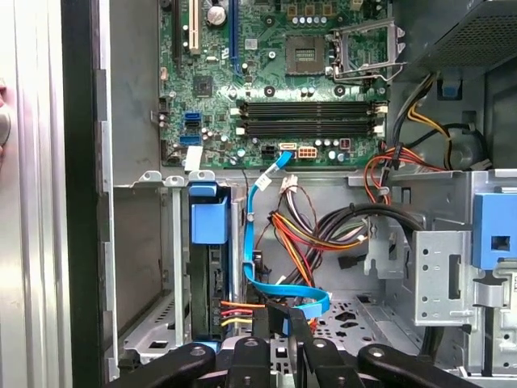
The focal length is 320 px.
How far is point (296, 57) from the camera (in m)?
0.339
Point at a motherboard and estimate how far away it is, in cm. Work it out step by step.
Location: (264, 78)
Edges: (160, 83), (387, 84)
Span in the image = sqrt((387 - 160)**2 + (84 - 83)**2) = 227 px
Actual span ~ 24.4 cm
Distance = focal length * actual span / span in the image = 320 * 24.4 / 227 = 34.4 cm
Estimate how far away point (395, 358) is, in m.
0.100
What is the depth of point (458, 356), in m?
0.211
